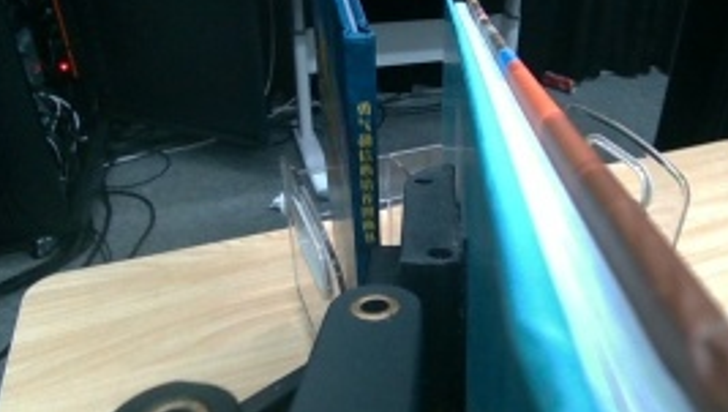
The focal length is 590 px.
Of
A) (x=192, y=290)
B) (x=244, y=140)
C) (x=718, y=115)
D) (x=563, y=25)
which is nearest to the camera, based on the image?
(x=192, y=290)

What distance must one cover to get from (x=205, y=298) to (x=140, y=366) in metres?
0.075

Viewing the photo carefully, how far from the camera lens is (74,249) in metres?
1.584

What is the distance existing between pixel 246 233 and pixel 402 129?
2.486 feet

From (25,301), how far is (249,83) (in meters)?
1.277

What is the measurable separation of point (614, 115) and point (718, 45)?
0.785m

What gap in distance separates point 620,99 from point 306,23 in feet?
4.390

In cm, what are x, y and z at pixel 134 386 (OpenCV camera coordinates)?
(-15.7, 12.4, 43.1)

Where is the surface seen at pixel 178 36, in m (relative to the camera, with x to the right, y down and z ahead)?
(-0.525, -0.485, 1.727)

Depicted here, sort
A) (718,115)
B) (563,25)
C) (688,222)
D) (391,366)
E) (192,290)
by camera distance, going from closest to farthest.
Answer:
1. (391,366)
2. (192,290)
3. (688,222)
4. (718,115)
5. (563,25)

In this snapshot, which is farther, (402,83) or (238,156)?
(402,83)

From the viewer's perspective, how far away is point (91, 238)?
1.629 m

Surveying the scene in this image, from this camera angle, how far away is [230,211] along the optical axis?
1.739 metres

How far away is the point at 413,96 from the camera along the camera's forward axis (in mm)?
2363

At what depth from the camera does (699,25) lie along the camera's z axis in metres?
1.407

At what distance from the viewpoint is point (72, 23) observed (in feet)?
5.916

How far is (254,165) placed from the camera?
1950 mm

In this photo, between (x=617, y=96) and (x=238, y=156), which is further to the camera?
(x=617, y=96)

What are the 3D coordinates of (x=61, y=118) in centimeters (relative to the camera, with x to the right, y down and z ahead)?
(-81.3, -23.9, 167.5)

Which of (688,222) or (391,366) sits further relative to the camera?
(688,222)

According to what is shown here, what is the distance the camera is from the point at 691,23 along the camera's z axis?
4.595 feet

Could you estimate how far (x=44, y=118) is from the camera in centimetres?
159.2

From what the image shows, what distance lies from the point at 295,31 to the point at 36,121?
2.454 ft
